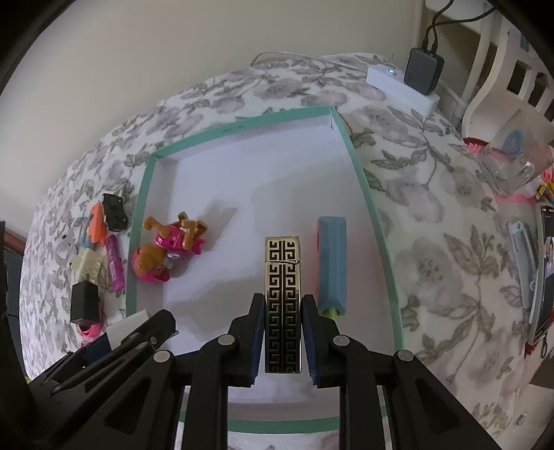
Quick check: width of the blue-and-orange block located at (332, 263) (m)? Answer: approximately 0.018 m
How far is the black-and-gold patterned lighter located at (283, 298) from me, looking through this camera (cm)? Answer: approximately 11.6 cm
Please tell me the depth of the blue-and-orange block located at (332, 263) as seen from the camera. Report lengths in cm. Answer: approximately 13.2 cm
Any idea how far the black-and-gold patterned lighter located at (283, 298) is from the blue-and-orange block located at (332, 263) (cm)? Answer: approximately 3.9 cm
